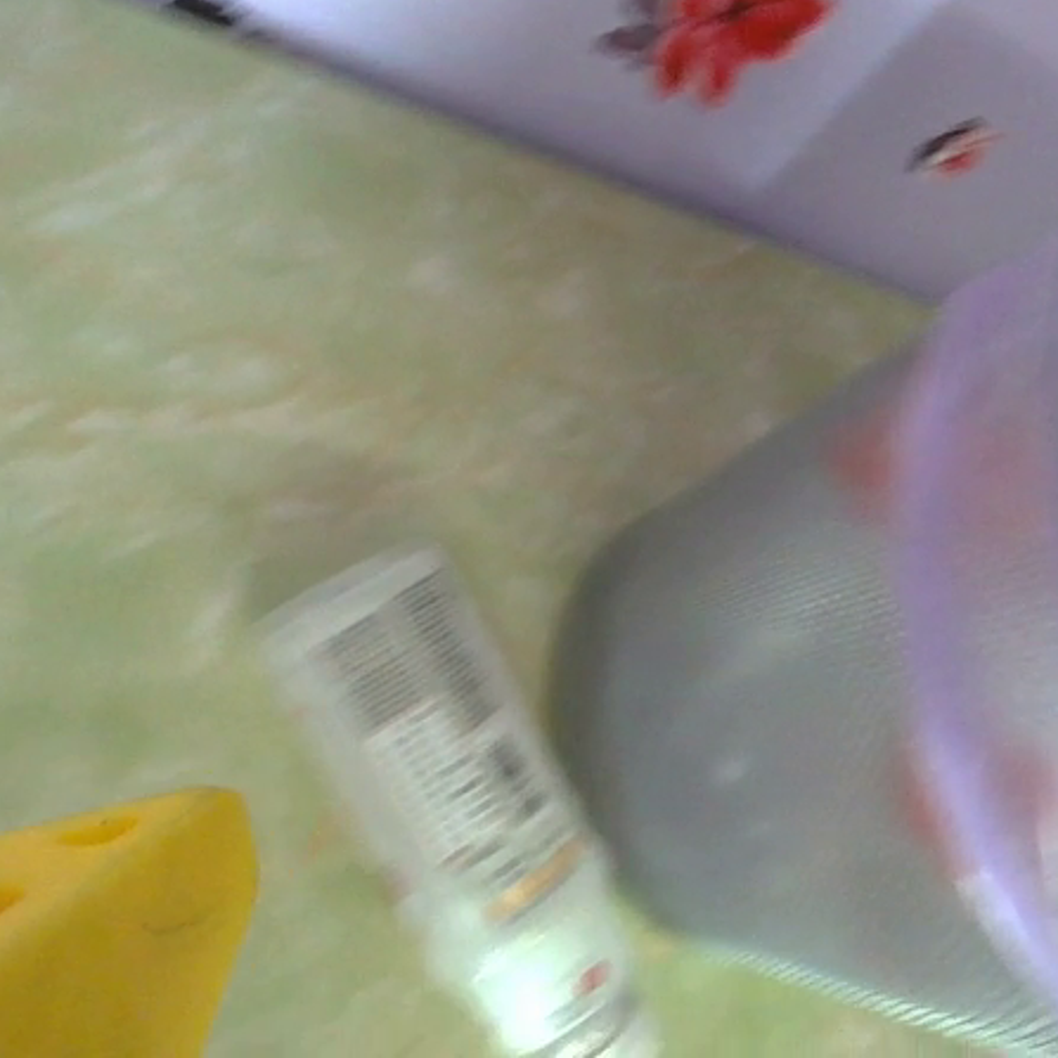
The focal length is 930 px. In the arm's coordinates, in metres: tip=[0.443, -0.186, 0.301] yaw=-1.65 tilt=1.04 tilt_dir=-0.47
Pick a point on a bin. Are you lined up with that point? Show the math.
Bin: at (763, 727)
Going straight down, the gripper lands at: (233, 848)
Offset right in the image: about 0.116 m
Offset up in the image: about 0.034 m
Image right, in the arm's axes = (cos(yaw), sin(yaw)) = (cos(-1.65), sin(-1.65)) = (-0.079, -0.997)
Image up, in the arm's axes = (-sin(yaw), cos(yaw)) = (0.997, -0.079)
Move = offset right * image right + offset up * image up = 0.116 * (-0.079, -0.997) + 0.034 * (0.997, -0.079) = (0.025, -0.118) m
Goal = tip + move = (0.443, -0.186) + (0.025, -0.118) = (0.468, -0.304) m
Length of the move = sqrt(0.025^2 + (-0.118)^2) = 0.121 m
Lined up (within 0.02 m)? 0.121 >= 0.02, so no
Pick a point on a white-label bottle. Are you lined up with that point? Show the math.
White-label bottle: at (467, 798)
Going straight down, the gripper lands at: (233, 848)
Offset right in the image: about 0.058 m
Offset up in the image: about 0.016 m
Image right, in the arm's axes = (cos(yaw), sin(yaw)) = (cos(-1.65), sin(-1.65)) = (-0.079, -0.997)
Image up, in the arm's axes = (-sin(yaw), cos(yaw)) = (0.997, -0.079)
Move = offset right * image right + offset up * image up = 0.058 * (-0.079, -0.997) + 0.016 * (0.997, -0.079) = (0.011, -0.059) m
Goal = tip + move = (0.443, -0.186) + (0.011, -0.059) = (0.454, -0.245) m
Length of the move = sqrt(0.011^2 + (-0.059)^2) = 0.060 m
Lined up (within 0.02 m)? 0.060 >= 0.02, so no
